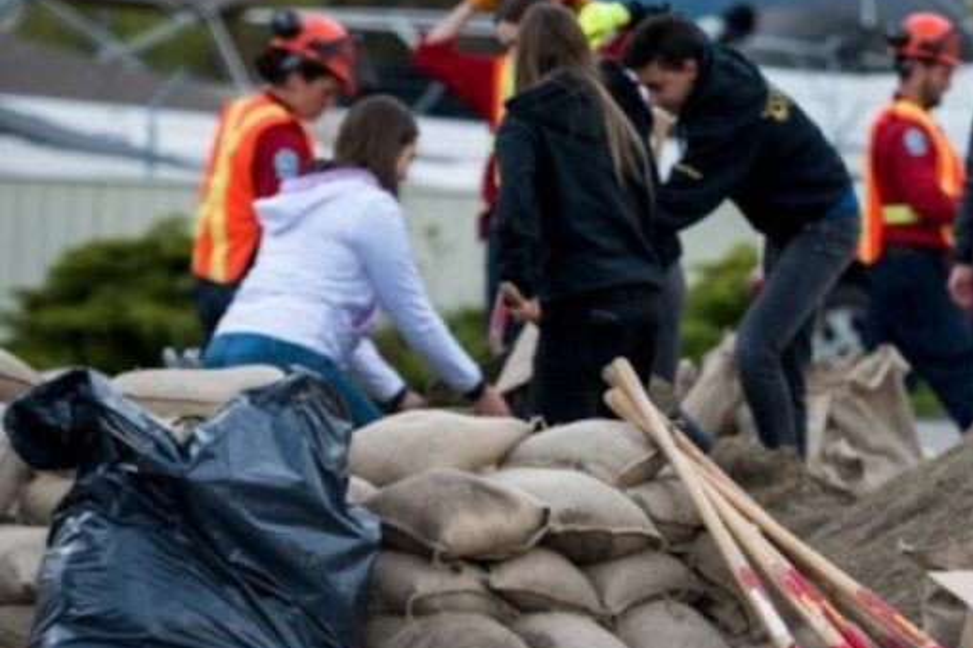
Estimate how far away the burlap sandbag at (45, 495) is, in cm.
1497.3
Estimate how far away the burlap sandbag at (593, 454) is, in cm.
1510.2
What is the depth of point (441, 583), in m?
13.955
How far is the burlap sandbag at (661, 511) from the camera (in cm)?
1484.5
